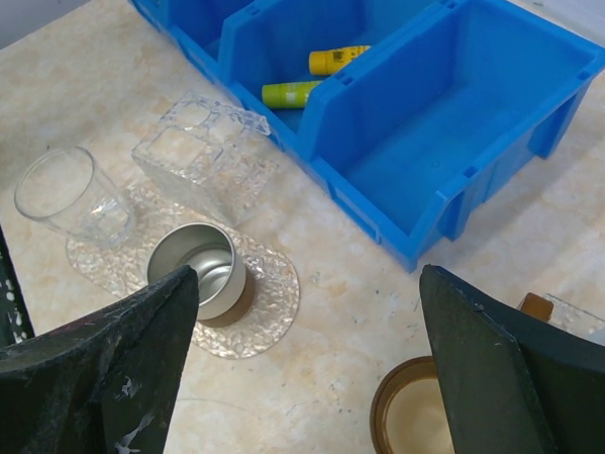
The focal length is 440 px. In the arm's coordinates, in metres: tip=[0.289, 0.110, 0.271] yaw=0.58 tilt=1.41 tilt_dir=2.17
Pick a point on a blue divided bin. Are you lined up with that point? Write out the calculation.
Blue divided bin: at (419, 127)
Where the gripper would land if it went straight down: (357, 395)
Offset right in the picture ≈ 0.083 m
Offset up in the picture ≈ 0.276 m
Picture right, in the arm's axes = (cos(yaw), sin(yaw)) = (cos(0.58), sin(0.58)) = (0.836, 0.548)
Picture up, in the arm's axes = (-sin(yaw), cos(yaw)) = (-0.548, 0.836)
Move = offset right × picture right + offset up × picture up = 0.083 × (0.836, 0.548) + 0.276 × (-0.548, 0.836) = (-0.082, 0.276) m
New position = tip + move = (0.289, 0.110) + (-0.082, 0.276) = (0.207, 0.386) m
Length of the move = √((-0.082)² + 0.276²) = 0.288 m
Lined up (within 0.02 m)? 0.288 ≥ 0.02, so no
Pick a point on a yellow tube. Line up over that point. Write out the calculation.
Yellow tube: at (327, 62)
Where the gripper would land if it went straight down: (357, 395)
Offset right in the picture ≈ -0.017 m
Offset up in the picture ≈ 0.371 m
Picture right, in the arm's axes = (cos(yaw), sin(yaw)) = (cos(0.58), sin(0.58)) = (0.836, 0.548)
Picture up, in the arm's axes = (-sin(yaw), cos(yaw)) = (-0.548, 0.836)
Move = offset right × picture right + offset up × picture up = -0.017 × (0.836, 0.548) + 0.371 × (-0.548, 0.836) = (-0.218, 0.301) m
New position = tip + move = (0.289, 0.110) + (-0.218, 0.301) = (0.071, 0.411) m
Length of the move = √((-0.218)² + 0.301²) = 0.372 m
Lined up before the move (within 0.02 m)? 0.372 ≥ 0.02, so no
